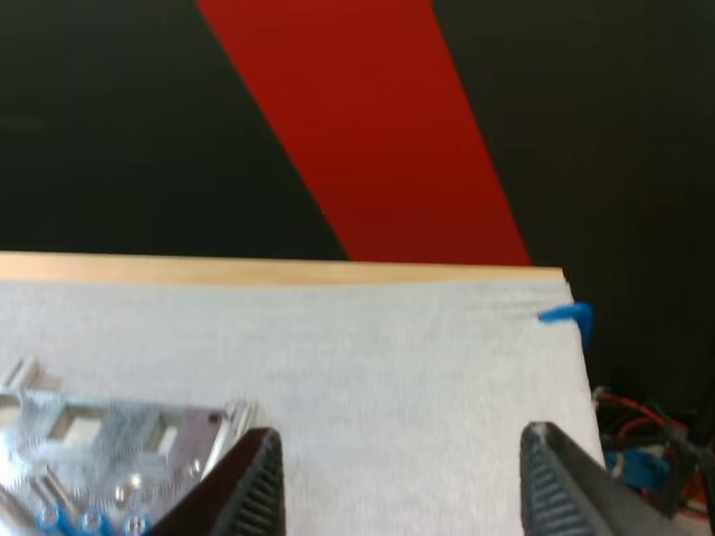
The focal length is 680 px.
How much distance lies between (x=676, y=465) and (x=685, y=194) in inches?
17.87

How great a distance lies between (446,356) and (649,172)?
53.9cm

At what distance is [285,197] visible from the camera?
1.109m

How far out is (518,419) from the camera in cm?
62.6

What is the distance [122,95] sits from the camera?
99.7 cm

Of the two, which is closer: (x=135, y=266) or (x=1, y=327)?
(x=1, y=327)

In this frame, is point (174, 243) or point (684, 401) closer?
point (174, 243)

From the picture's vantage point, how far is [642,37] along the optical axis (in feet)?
2.870

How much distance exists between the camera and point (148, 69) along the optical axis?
96.5 centimetres

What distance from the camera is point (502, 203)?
108.5 cm

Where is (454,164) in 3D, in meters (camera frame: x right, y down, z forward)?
(0.135, -0.174, 1.039)

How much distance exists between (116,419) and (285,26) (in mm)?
572

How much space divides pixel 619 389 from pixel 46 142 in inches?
45.47

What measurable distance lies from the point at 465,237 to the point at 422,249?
7.7cm

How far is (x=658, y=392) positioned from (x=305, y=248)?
784 mm

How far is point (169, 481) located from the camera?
523 millimetres

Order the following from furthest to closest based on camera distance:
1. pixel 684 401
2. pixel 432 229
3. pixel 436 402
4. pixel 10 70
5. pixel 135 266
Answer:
1. pixel 684 401
2. pixel 432 229
3. pixel 10 70
4. pixel 135 266
5. pixel 436 402

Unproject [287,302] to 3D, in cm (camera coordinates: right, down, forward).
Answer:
(-8.5, 2.6, 74.3)

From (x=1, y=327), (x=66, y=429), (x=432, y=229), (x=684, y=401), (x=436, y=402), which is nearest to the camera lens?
(x=66, y=429)

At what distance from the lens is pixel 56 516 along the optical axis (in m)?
0.454

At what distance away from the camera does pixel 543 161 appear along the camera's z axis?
102.4cm

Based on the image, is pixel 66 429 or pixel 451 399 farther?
pixel 451 399

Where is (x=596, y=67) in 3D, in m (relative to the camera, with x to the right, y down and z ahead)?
(0.306, -0.281, 0.910)
